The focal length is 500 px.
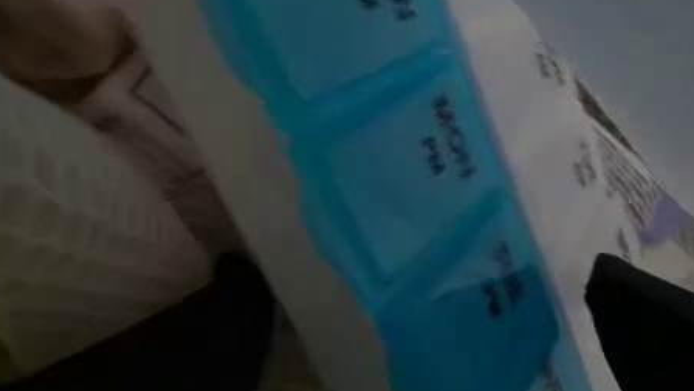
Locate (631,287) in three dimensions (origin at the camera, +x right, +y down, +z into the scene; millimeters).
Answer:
(50, 16, 85)

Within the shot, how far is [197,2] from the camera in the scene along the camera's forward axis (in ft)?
0.242

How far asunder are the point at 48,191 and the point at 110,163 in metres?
0.012

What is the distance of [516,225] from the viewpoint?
0.335 feet

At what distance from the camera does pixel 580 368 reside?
0.354 feet

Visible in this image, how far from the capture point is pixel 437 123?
93 millimetres

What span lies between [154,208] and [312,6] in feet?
0.133

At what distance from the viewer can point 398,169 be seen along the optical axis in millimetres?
85

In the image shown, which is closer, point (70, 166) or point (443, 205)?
point (70, 166)

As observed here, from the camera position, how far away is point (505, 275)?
0.318 feet

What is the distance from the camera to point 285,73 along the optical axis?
7.6cm

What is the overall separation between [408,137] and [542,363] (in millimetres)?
54

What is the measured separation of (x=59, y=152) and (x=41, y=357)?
0.086 feet

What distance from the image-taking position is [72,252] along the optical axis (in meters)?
0.068

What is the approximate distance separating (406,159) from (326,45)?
0.023 meters

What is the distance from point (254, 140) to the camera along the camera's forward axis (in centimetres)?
7.8

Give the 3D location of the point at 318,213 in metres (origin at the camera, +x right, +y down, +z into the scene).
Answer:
(-0.004, 0.003, 0.078)

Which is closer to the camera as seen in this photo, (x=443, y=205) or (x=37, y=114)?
(x=37, y=114)

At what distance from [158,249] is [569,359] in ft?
0.282

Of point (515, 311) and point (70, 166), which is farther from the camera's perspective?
point (515, 311)

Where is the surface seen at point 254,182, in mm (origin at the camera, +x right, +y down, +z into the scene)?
(-14, -2, 81)
